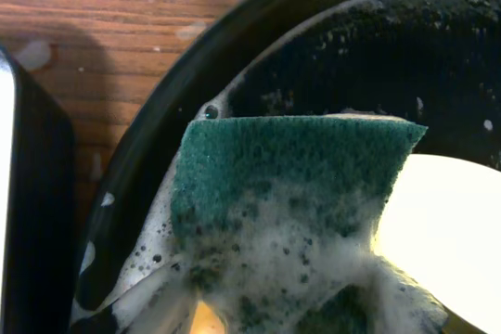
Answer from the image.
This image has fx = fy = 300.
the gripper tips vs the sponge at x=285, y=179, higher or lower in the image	lower
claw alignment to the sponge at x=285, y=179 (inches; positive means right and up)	0.1, 1.1
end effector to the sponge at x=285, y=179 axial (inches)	0.5
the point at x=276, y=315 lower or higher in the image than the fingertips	lower
